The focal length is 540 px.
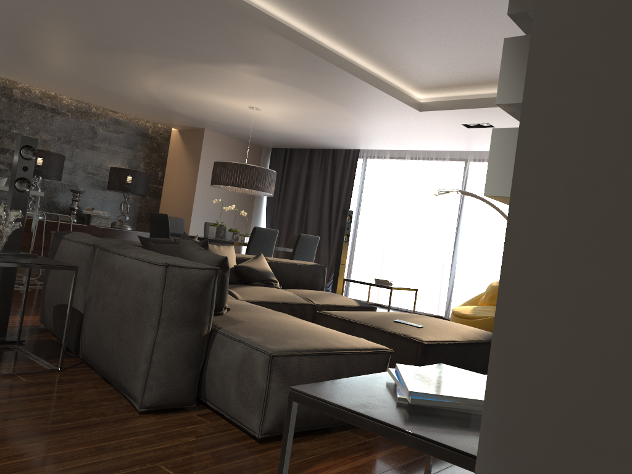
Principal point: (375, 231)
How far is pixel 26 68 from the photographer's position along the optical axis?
6.65 metres

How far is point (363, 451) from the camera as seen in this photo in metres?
2.33

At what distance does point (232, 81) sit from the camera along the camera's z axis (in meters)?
5.94

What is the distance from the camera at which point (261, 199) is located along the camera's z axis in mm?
10153

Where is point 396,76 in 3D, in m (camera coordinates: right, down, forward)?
(0.22, -1.60, 5.61)

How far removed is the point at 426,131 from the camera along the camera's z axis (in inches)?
276

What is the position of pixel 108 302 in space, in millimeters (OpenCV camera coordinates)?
(-1344, 358, 2735)

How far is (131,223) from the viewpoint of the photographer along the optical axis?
29.8 feet

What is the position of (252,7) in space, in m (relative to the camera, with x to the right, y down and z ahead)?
(-0.95, -1.73, 4.18)

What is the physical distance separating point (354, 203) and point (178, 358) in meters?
6.96

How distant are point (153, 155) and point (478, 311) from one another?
21.3 ft

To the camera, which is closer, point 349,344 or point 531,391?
point 531,391

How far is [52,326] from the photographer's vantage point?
11.6ft

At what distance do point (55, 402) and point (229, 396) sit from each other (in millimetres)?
773

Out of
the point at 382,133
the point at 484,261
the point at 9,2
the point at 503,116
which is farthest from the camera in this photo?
the point at 484,261

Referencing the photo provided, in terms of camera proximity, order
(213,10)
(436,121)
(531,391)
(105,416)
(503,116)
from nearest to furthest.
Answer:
1. (531,391)
2. (105,416)
3. (213,10)
4. (503,116)
5. (436,121)

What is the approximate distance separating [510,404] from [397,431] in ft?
1.25

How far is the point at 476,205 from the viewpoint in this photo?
8150 mm

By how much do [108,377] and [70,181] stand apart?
21.7 feet

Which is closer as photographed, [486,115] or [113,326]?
[113,326]

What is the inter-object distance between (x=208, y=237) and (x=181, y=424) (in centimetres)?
442

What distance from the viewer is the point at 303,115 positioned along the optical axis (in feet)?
23.2

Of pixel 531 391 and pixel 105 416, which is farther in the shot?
pixel 105 416
